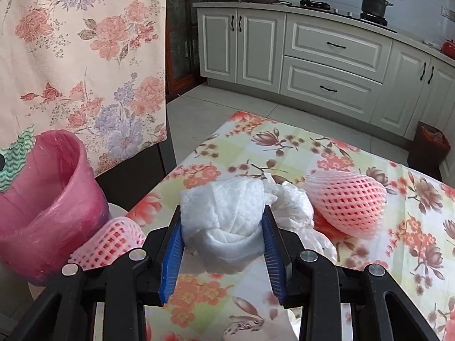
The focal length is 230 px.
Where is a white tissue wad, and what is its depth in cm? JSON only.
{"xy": [221, 213], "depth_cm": 10.7}
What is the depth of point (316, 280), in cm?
6.2
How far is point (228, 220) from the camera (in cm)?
10.6
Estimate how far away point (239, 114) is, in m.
0.494
